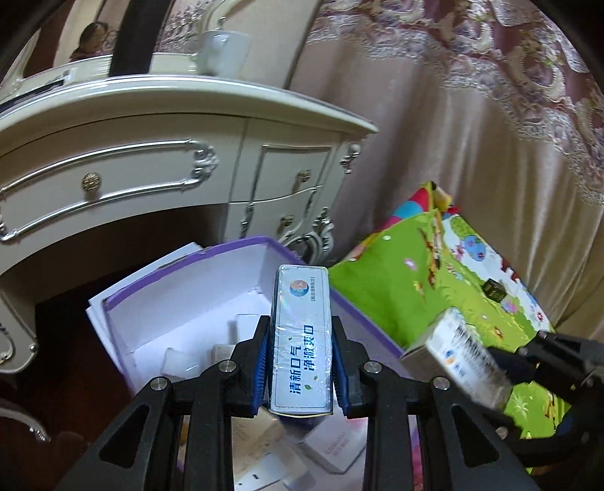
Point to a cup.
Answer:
(223, 52)

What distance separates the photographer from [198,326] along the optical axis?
0.308m

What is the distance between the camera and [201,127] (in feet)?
0.846

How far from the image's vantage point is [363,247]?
1.173 feet

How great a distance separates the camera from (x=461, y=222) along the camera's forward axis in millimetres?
645

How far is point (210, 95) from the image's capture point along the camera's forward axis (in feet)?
0.691

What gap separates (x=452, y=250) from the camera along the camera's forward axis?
22.69 inches

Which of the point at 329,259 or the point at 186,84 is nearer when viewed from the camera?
the point at 186,84

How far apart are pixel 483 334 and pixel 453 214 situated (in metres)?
0.470

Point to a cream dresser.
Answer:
(150, 150)

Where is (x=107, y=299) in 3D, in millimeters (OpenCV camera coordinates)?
(-190, 39, 172)

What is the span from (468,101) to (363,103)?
342 mm

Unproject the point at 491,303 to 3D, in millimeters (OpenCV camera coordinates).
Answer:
(504, 111, 444)

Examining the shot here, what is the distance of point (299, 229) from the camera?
2.011 ft

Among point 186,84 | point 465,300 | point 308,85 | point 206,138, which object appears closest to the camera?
point 186,84

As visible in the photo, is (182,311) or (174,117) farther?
(182,311)

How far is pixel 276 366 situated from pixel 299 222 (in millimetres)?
521

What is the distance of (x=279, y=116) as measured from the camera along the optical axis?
0.298m

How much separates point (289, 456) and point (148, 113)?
43.4cm

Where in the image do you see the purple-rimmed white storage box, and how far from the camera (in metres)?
(188, 260), 0.256 metres
